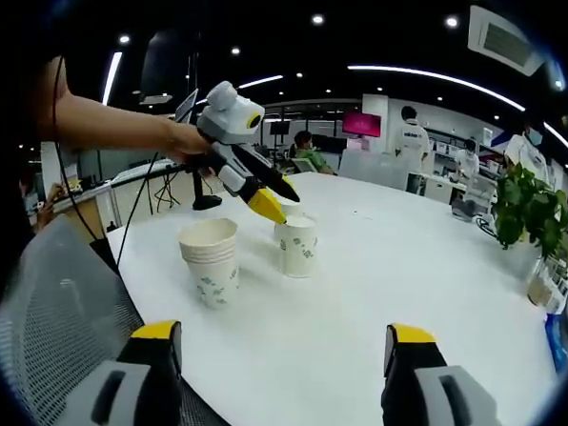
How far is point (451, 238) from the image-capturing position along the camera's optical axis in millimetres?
455

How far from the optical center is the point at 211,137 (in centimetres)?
24.2

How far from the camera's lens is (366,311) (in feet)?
0.773

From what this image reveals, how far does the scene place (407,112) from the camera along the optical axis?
1.890 m

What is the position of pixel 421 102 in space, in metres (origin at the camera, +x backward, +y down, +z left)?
(-3.604, -2.871, -3.437)

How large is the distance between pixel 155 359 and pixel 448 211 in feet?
3.616

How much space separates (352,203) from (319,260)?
417 millimetres

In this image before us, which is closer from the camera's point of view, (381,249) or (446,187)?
(381,249)

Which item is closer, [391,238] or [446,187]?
[391,238]

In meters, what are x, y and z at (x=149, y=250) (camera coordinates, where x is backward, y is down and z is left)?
(-0.364, 0.076, 0.296)

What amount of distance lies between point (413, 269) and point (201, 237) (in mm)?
377

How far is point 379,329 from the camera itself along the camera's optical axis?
0.203 m

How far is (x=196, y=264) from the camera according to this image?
0.202m

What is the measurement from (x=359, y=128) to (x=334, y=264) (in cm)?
301.9

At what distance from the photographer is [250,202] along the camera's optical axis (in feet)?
0.818

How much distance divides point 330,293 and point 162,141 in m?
0.331

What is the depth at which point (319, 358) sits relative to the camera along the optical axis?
0.170 metres

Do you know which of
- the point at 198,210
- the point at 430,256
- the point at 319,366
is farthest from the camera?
the point at 198,210

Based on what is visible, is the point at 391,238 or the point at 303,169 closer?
the point at 391,238

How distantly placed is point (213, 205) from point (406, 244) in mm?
580

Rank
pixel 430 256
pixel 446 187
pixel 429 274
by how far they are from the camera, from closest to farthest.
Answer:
pixel 429 274 < pixel 430 256 < pixel 446 187

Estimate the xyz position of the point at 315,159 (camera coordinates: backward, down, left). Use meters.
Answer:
(-2.171, -0.598, -0.354)

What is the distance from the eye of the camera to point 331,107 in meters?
4.953
